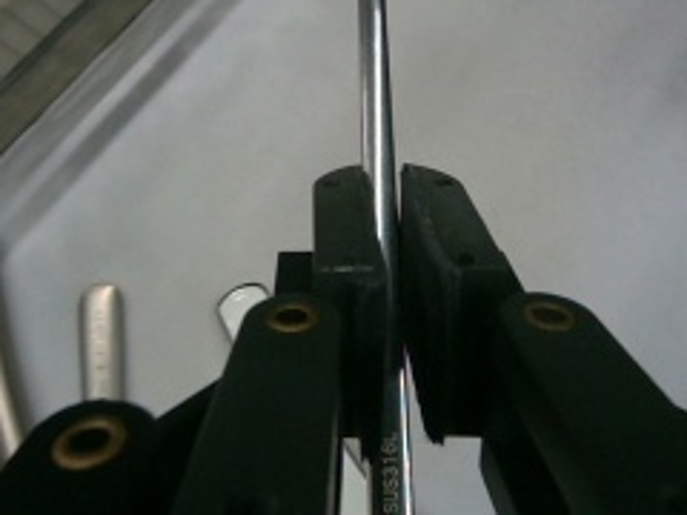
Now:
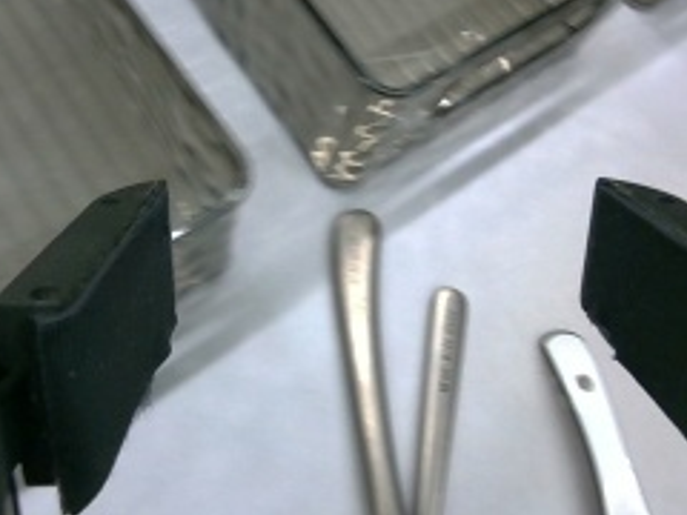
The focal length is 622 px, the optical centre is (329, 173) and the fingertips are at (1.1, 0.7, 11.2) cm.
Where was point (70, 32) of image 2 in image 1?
out of view
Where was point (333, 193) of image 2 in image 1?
out of view
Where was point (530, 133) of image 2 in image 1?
[174, 61]
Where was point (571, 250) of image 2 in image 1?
[242, 186]
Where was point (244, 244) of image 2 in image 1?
out of view
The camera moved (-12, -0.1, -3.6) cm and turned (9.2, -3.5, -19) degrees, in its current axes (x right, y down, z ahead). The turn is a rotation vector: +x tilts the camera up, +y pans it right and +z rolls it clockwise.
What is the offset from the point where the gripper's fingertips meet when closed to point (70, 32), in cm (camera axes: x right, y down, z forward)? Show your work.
Match in image 1: out of view, so can't triangulate
Depth: about 24.7 cm
Right of the camera = (x - centre x) * depth / focal length = (70 - 329) * 24.7 / 622 = -10.3 cm
Down from the camera = (y - centre y) * depth / focal length = (32 - 173) * 24.7 / 622 = -5.6 cm
From the fingertips = (right, down, depth) - fingertips = (-10.3, -5.6, 24.7) - (1.1, 0.7, 11.2) = (-11.4, -6.3, 13.5) cm
Would closing now pinch that exact spot? no
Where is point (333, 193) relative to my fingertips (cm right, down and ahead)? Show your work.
Match in image 1: out of view, so can't triangulate
Depth: about 24.1 cm
Right of the camera = (x - centre x) * depth / focal length = (333 - 329) * 24.1 / 622 = 0.2 cm
Down from the camera = (y - centre y) * depth / focal length = (193 - 173) * 24.1 / 622 = 0.8 cm
From the fingertips = (right, down, depth) - fingertips = (0.2, 0.8, 24.1) - (1.1, 0.7, 11.2) = (-0.9, 0.1, 12.9) cm
Would closing now pinch that exact spot? no
